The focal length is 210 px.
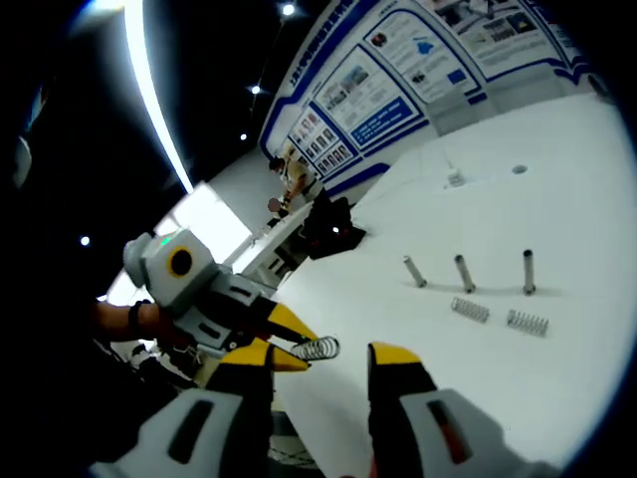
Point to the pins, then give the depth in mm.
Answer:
(462,274), 204 mm

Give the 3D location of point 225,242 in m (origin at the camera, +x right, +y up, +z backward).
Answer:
(-2.035, 0.089, -4.074)

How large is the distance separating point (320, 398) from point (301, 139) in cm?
376.9

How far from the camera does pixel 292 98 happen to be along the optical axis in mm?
2613

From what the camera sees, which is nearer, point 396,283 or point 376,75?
point 396,283

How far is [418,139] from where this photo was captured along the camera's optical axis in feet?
6.524

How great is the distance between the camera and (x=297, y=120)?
9.830ft

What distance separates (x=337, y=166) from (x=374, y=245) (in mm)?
3118

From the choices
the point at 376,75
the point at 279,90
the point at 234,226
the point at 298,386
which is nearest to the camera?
the point at 298,386

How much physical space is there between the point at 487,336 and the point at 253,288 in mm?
247

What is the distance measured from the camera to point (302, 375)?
0.305m

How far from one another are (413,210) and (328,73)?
2501mm

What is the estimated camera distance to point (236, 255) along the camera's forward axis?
412.0 centimetres

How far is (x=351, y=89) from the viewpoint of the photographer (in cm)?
196.1

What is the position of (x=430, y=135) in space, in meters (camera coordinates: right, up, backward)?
(1.190, 1.217, -1.837)

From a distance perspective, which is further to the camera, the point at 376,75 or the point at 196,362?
the point at 196,362

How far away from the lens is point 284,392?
0.291 m

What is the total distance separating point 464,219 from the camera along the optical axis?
0.318 m
